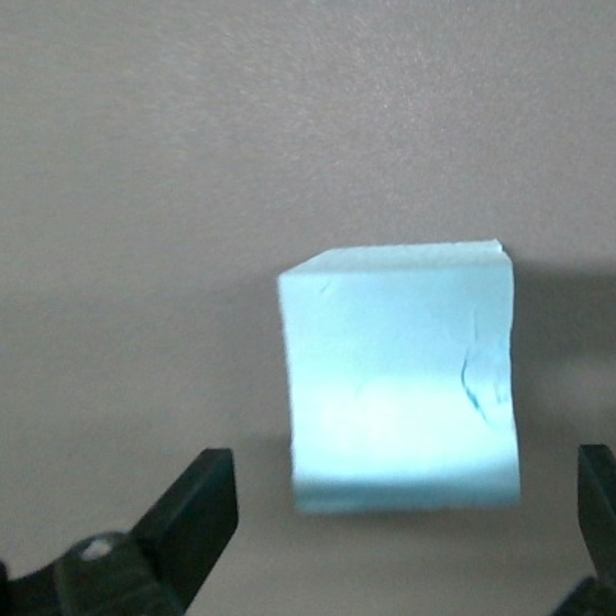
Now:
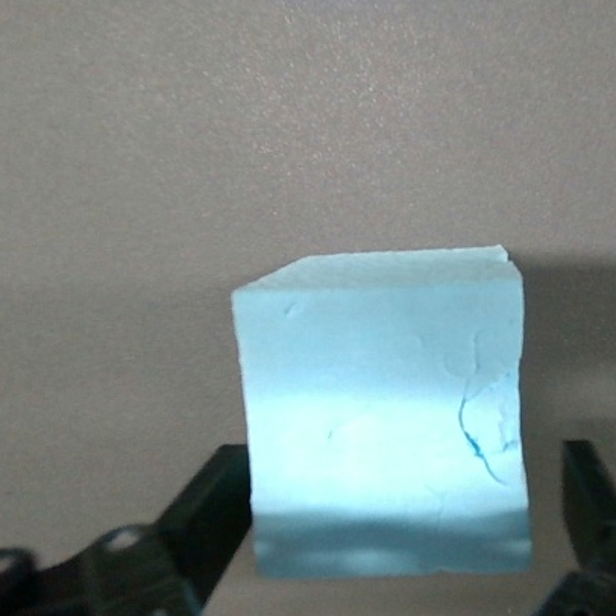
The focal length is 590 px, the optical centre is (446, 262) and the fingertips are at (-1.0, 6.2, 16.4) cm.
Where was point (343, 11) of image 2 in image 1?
[362, 40]
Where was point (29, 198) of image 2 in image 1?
[89, 199]
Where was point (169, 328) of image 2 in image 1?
[210, 311]
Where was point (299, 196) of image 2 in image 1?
[323, 198]
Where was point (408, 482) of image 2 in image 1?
[422, 433]
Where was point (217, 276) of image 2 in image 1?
[252, 267]
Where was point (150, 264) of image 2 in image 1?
[195, 256]
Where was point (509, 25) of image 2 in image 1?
[504, 51]
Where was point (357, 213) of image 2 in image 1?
[373, 212]
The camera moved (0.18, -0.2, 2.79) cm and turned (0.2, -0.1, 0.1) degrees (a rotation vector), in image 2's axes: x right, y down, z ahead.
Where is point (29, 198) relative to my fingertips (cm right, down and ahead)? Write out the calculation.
Match in image 1: (89, 199)
Lens distortion: small
Corrected for the turn = (89, 199) rotated by (-0.2, 0.1, -0.1) degrees = (90, 202)
Shift in x = 90 - 29 = 61 px
Pixels from centre = 90 - 446 = -356 px
Depth = (focal length × move right - pixels from centre × move ahead) / shift = (590 × 0.18 - (-356) × 2.79) / 61 = (106.2 - (-993.24)) / 61 = 1099.44 / 61 = 18.0 cm
Right of the camera ≈ -12.9 cm
Down from the camera ≈ -2.0 cm
From the fingertips = (right, down, depth) - fingertips = (-12.9, -2.0, 18.0) - (-1.0, 6.2, 16.4) = (-11.9, -8.2, 1.6) cm
Between the fingers? no
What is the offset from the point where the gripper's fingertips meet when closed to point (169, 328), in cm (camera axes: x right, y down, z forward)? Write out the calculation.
Match in image 1: (210, 311)
Lens distortion: small
Corrected for the turn = (210, 311) rotated by (-0.2, 0.1, -0.1) degrees = (211, 313)
Shift in x = 211 - 169 = 42 px
Pixels from centre = 211 - 446 = -235 px
Depth = (focal length × move right - pixels from centre × move ahead) / shift = (590 × 0.18 - (-235) × 2.79) / 42 = (106.2 - (-655.65)) / 42 = 761.85 / 42 = 18.1 cm
Right of the camera = (x - centre x) × depth / focal length = (169 - 446) × 18.1 / 590 = -8.5 cm
Down from the camera = (y - centre y) × depth / focal length = (328 - 262) × 18.1 / 590 = 2.0 cm
From the fingertips = (right, down, depth) - fingertips = (-8.5, 2.0, 18.1) - (-1.0, 6.2, 16.4) = (-7.5, -4.2, 1.7) cm
Between the fingers? no
